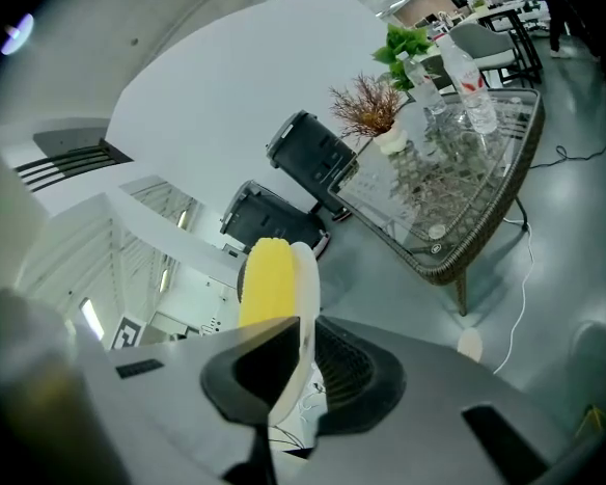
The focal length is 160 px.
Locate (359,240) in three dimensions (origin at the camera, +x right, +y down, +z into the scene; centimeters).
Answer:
(49.5, -1.9, 132.1)

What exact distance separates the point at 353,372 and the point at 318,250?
159.8 centimetres

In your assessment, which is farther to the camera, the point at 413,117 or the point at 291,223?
the point at 291,223

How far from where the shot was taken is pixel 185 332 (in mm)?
4700

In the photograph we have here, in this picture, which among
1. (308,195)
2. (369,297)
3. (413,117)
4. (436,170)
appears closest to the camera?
(436,170)

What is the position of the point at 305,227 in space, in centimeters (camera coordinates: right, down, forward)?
(2.6, -15.2, 162.8)

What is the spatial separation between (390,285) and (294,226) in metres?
1.036

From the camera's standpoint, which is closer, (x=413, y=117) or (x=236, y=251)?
(x=413, y=117)

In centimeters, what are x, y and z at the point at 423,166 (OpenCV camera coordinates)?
(31.9, -20.5, 32.9)

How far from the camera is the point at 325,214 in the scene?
6.754 ft

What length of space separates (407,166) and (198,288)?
21.466 ft

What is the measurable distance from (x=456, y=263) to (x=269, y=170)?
2031 millimetres

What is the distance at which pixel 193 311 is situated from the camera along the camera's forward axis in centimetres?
492.0

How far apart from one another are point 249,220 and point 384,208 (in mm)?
1313

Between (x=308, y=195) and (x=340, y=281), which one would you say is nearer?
(x=340, y=281)

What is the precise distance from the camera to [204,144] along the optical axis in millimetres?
1610

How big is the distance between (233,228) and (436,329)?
172.5cm

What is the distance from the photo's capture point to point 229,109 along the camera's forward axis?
1421 millimetres

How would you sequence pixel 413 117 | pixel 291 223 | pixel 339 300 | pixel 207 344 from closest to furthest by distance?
pixel 207 344, pixel 413 117, pixel 339 300, pixel 291 223

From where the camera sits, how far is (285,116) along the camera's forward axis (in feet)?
5.039

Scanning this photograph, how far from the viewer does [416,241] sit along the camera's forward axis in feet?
0.857

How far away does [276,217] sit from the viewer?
1.519 metres

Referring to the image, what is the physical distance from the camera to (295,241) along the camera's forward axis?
162.4 cm
